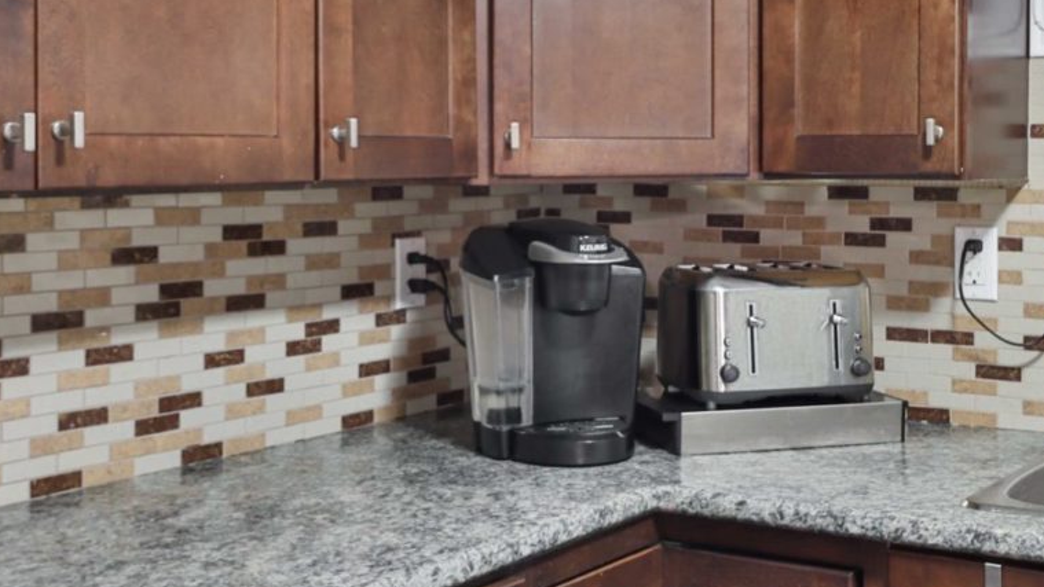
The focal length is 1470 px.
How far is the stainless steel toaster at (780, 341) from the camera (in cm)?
236.7
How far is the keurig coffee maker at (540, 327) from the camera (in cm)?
224.0
